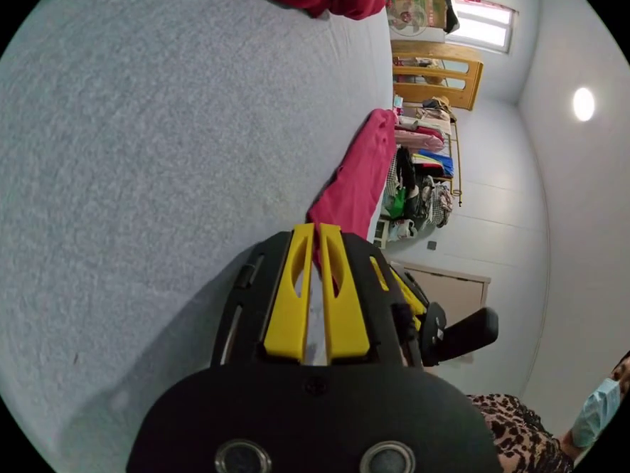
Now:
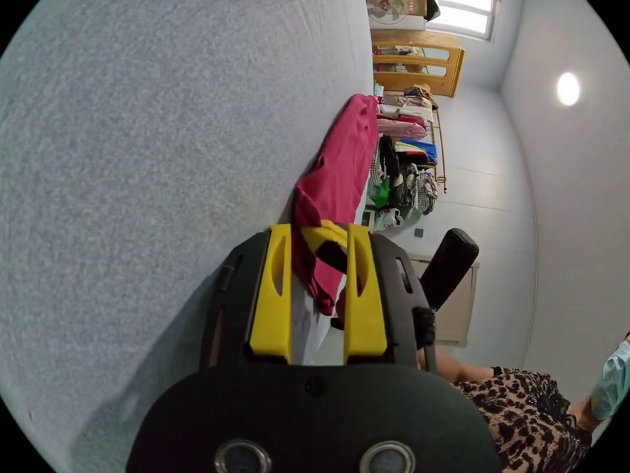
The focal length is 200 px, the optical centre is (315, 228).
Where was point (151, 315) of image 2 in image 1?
[214, 276]
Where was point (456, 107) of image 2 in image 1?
[473, 120]
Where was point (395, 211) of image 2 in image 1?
[409, 222]
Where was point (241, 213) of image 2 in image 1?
[283, 208]
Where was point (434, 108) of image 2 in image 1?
[452, 121]
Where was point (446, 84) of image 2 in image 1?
[464, 97]
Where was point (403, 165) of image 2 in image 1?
[419, 177]
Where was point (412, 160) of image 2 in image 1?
[428, 172]
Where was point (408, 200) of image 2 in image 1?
[423, 212]
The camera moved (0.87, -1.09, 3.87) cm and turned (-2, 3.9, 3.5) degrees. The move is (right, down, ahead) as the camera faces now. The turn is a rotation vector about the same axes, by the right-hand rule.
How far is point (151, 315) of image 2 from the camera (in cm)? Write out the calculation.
Match in image 1: (214, 276)
Lens distortion: too large to triangulate
Depth by eye ≈ 6.7 cm
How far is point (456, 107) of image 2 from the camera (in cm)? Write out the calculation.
Match in image 1: (473, 120)
Lens distortion: too large to triangulate
Depth by eye ≈ 234.9 cm
